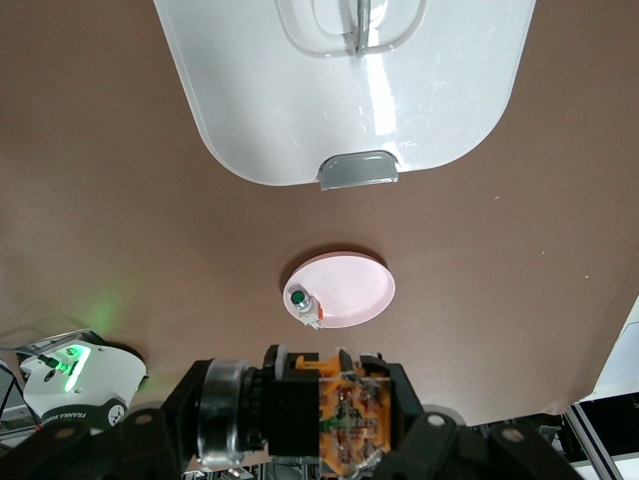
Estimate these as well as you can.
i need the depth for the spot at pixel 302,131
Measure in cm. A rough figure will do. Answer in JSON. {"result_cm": 29}
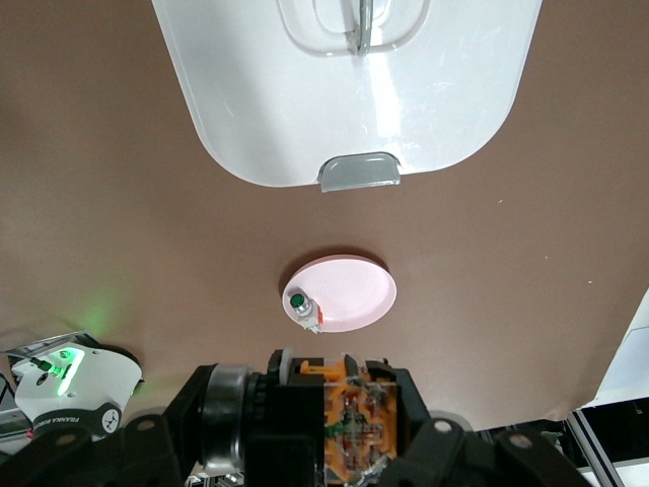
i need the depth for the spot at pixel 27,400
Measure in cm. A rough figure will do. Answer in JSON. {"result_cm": 66}
